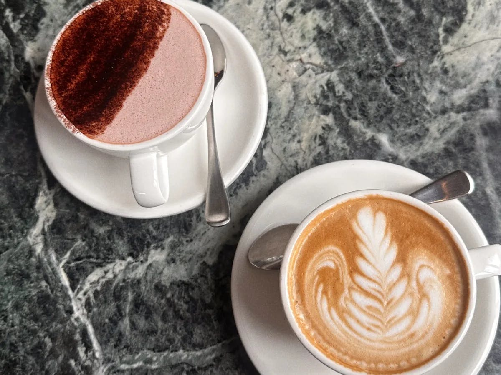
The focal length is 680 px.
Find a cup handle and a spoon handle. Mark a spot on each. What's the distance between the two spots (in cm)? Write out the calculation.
Cup handle: pixel (149, 178), depth: about 39.8 cm
Spoon handle: pixel (215, 182), depth: about 42.2 cm
Gap across the image: about 3.8 cm
Depth gap = 42.2 - 39.8 = 2.4 cm
Distance = sqrt(gap across the image^2 + depth gap^2) = sqrt(3.8^2 + 2.4^2) = 4.5 cm
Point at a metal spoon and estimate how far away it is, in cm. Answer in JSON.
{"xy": [281, 234], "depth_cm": 42.7}
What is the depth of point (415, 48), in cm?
48.4
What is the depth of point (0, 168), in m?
0.469
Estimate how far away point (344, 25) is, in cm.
48.4
